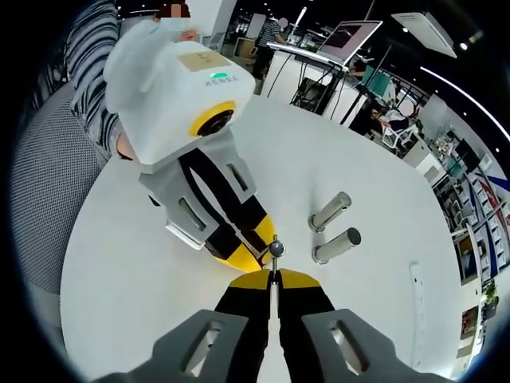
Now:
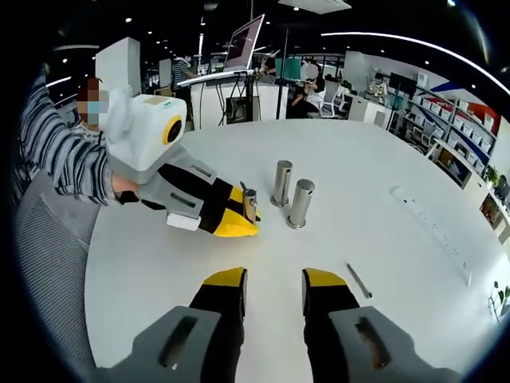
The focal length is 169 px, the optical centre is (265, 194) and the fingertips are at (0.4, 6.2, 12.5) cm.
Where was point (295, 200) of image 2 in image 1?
[334, 242]
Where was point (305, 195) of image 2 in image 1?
[347, 245]
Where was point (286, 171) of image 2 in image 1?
[341, 207]
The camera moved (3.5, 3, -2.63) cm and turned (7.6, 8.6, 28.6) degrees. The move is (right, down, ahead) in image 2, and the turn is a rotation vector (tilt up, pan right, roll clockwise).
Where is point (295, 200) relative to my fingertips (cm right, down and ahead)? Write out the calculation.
In image 1: (334, 242)
Lens distortion: too large to triangulate
Depth by eye ~ 19.3 cm
Right of the camera = (x - centre x) * depth / focal length = (295 - 265) * 19.3 / 169 = 3.4 cm
Down from the camera = (y - centre y) * depth / focal length = (200 - 194) * 19.3 / 169 = 0.7 cm
From the fingertips = (right, down, depth) - fingertips = (3.4, 0.7, 19.3) - (0.4, 6.2, 12.5) = (3.0, -5.5, 6.8) cm
If I closed now, would that point be between the fingertips? no
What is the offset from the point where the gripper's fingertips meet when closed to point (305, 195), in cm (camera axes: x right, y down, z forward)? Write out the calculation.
In image 1: (347, 245)
Lens distortion: too large to triangulate
Depth by eye ~ 18.0 cm
Right of the camera ~ 4.4 cm
Down from the camera ~ 0.0 cm
From the fingertips = (right, down, depth) - fingertips = (4.4, 0.0, 18.0) - (0.4, 6.2, 12.5) = (4.0, -6.2, 5.5) cm
If I closed now, would that point be between the fingertips? no
